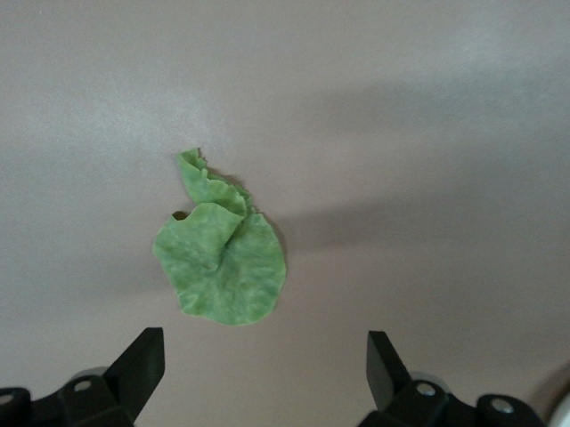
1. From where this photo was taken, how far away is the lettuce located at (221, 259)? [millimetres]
Around 279 mm.
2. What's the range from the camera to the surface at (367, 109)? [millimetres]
Around 255 mm.
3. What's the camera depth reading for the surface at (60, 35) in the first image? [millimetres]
Around 240 mm.
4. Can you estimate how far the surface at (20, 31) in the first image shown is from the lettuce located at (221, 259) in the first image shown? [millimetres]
Around 214 mm.
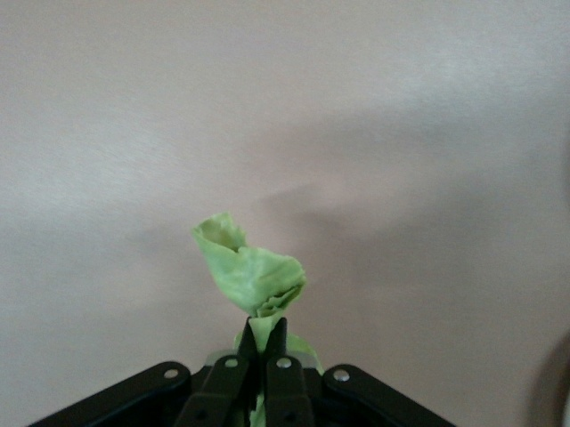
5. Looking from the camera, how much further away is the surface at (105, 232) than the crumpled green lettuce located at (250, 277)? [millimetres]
Around 83 mm.
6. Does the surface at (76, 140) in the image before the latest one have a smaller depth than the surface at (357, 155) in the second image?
No.
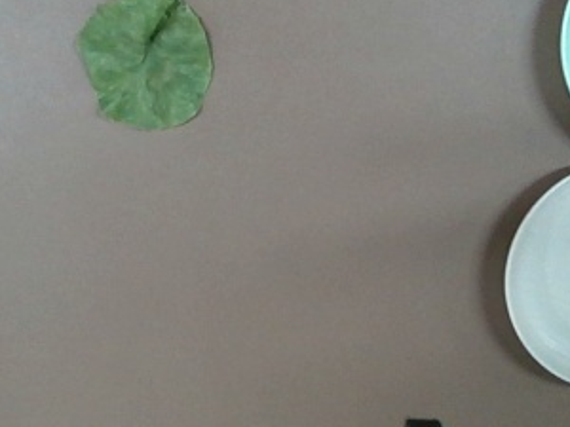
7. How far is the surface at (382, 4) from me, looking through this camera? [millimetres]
Around 592 mm.
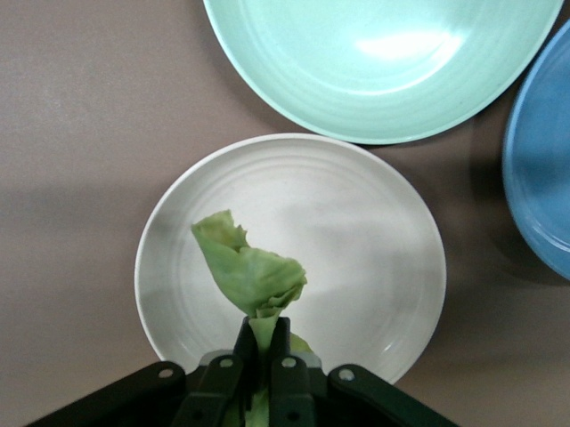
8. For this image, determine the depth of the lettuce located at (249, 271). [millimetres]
Around 134 mm.
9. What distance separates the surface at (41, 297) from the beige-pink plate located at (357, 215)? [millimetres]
Around 227 mm.
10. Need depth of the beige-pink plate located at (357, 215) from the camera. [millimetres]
Around 222 mm.
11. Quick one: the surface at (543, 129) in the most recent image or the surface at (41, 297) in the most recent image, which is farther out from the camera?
The surface at (41, 297) in the most recent image.
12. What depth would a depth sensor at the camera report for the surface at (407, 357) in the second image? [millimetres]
Around 247 mm.
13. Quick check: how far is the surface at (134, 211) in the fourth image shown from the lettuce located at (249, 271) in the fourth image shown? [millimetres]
Around 133 mm.
